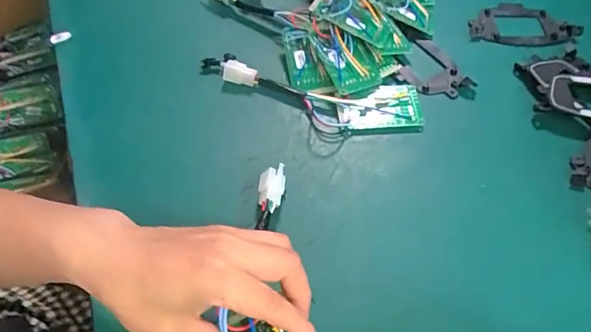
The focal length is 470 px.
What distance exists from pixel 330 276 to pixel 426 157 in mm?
143

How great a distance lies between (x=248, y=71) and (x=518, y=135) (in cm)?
27.1

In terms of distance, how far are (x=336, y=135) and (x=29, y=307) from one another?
36.5 cm

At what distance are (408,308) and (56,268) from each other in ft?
0.786

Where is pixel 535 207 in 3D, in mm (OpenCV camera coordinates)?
(207, 36, 399)

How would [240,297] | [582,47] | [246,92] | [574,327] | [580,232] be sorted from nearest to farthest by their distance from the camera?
[240,297], [574,327], [580,232], [246,92], [582,47]

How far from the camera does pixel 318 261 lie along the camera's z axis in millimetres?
375

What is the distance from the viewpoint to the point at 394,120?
0.446 metres

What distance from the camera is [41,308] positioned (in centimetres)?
51.2

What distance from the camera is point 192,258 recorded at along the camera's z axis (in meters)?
0.263

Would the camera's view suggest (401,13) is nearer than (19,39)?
Yes

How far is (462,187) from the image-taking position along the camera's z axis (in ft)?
1.343

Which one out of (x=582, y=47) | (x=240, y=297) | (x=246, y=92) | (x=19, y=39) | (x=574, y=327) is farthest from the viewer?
(x=19, y=39)

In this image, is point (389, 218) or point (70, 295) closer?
point (389, 218)

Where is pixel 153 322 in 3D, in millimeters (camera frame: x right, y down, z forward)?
(-79, 87, 271)

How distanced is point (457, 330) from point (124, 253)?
0.240 m

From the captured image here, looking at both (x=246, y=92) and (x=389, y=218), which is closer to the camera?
(x=389, y=218)

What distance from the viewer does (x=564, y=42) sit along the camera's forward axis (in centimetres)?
51.2

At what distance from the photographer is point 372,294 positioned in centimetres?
36.2

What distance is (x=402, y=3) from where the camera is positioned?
0.523 meters

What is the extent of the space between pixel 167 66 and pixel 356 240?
0.926 ft

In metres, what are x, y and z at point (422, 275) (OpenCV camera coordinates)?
(0.100, 0.086, 0.370)

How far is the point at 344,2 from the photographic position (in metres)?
0.489
